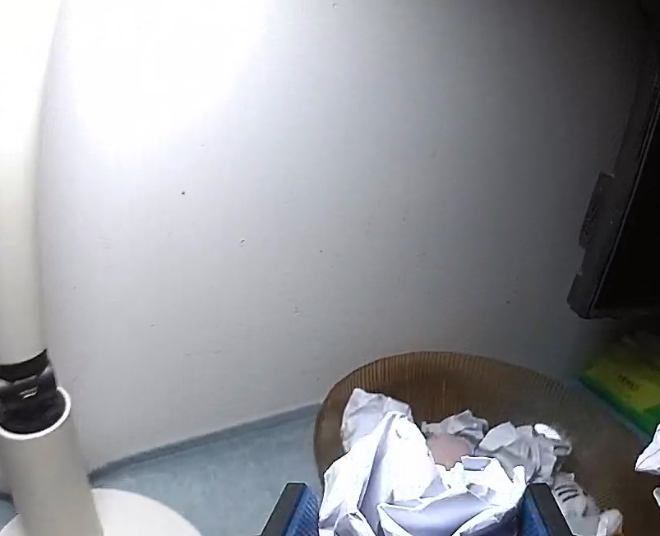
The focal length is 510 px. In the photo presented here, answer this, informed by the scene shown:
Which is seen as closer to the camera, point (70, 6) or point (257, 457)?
point (70, 6)

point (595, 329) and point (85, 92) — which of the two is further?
point (595, 329)

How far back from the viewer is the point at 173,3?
239 mm

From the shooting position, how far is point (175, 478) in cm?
33.3

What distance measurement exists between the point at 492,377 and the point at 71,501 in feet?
1.17

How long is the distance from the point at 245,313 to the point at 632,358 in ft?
1.61

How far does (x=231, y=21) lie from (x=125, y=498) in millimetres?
296

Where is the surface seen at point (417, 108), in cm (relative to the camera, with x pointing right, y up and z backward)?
(5.6, 11.1, -33.3)

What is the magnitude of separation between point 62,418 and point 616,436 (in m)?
0.41

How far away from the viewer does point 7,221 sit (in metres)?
0.17

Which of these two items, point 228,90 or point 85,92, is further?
point 228,90

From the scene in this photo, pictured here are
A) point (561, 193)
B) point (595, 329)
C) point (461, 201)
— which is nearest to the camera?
point (461, 201)

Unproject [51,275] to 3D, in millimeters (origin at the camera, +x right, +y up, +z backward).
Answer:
(-161, 3, -261)

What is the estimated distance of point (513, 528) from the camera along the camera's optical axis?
0.10 m

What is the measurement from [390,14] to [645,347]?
527mm

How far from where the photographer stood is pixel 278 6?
26.5 cm

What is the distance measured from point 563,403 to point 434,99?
280 millimetres

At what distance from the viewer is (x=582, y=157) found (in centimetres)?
42.9

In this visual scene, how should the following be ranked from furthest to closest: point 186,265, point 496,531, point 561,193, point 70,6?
1. point 561,193
2. point 186,265
3. point 70,6
4. point 496,531

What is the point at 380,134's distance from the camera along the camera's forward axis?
330mm

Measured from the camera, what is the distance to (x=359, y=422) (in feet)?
1.06

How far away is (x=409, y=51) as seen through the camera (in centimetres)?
31.3

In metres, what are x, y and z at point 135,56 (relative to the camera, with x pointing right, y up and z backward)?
(-0.107, 0.116, -0.242)
